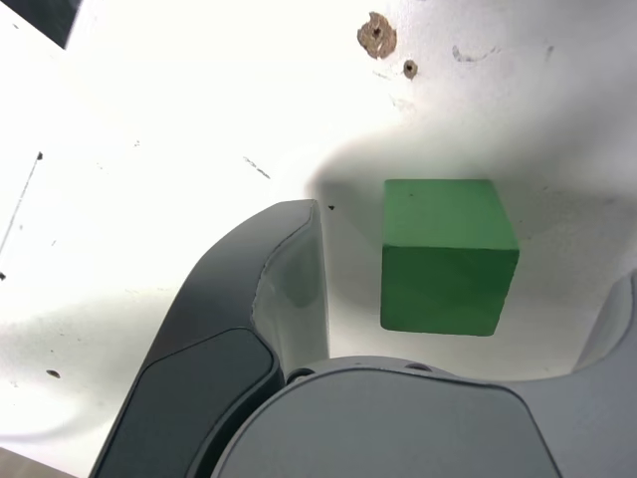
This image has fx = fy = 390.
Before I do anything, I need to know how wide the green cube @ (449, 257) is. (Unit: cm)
3.9
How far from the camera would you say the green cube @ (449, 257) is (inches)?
4.5
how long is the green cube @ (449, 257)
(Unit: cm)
5.5
